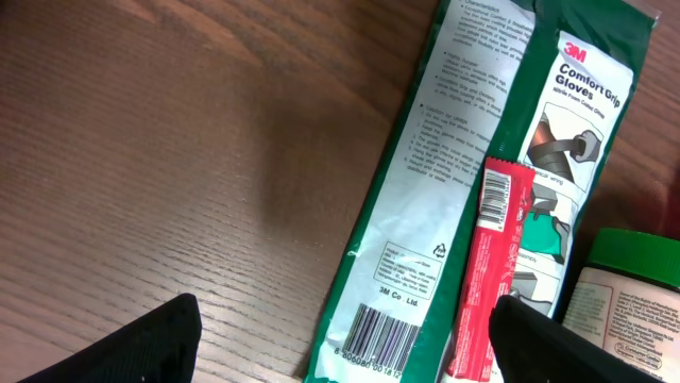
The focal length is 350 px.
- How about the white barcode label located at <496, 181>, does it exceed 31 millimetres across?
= No.
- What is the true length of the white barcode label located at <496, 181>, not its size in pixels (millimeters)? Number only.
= 32
